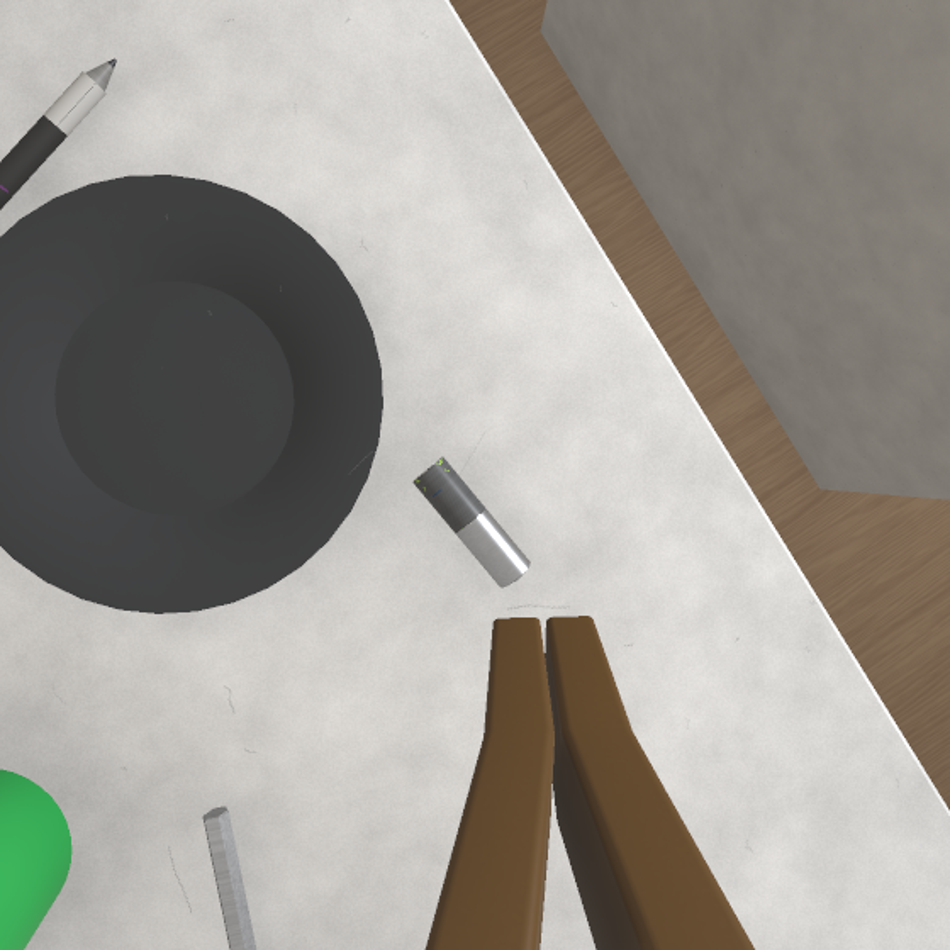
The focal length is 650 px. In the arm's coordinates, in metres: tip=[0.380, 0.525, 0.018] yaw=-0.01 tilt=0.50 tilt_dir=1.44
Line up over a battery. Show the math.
Battery: pixel (472, 523)
Going straight down, the gripper lands at: (493, 567)
Error right in the picture ≈ -0.007 m
Error up in the picture ≈ 0.016 m
Picture right, in the arm's axes = (cos(yaw), sin(yaw)) = (cos(-0.01), sin(-0.01)) = (1.000, -0.010)
Picture up, in the arm's axes = (-sin(yaw), cos(yaw)) = (0.010, 1.000)
Move = error right · picture right + error up · picture up = -0.007 · (1.000, -0.010) + 0.016 · (0.010, 1.000) = (-0.007, 0.016) m
New position = tip + move = (0.380, 0.525) + (-0.007, 0.016) = (0.373, 0.541) m
Length of the move = √((-0.007)² + 0.016²) = 0.017 m
Already lined up (within 0.02 m)? 0.017 < 0.02, so yes
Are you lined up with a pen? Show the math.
Pen: pixel (53, 129)
Going straight down, the gripper lands at: (493, 567)
Error right in the picture ≈ -0.147 m
Error up in the picture ≈ 0.155 m
Picture right, in the arm's axes = (cos(yaw), sin(yaw)) = (cos(-0.01), sin(-0.01)) = (1.000, -0.010)
Picture up, in the arm's axes = (-sin(yaw), cos(yaw)) = (0.010, 1.000)
Move = error right · picture right + error up · picture up = -0.147 · (1.000, -0.010) + 0.155 · (0.010, 1.000) = (-0.145, 0.156) m
New position = tip + move = (0.380, 0.525) + (-0.145, 0.156) = (0.235, 0.681) m
Length of the move = √((-0.145)² + 0.156²) = 0.213 m
Lined up (within 0.02 m)? 0.213 ≥ 0.02, so no
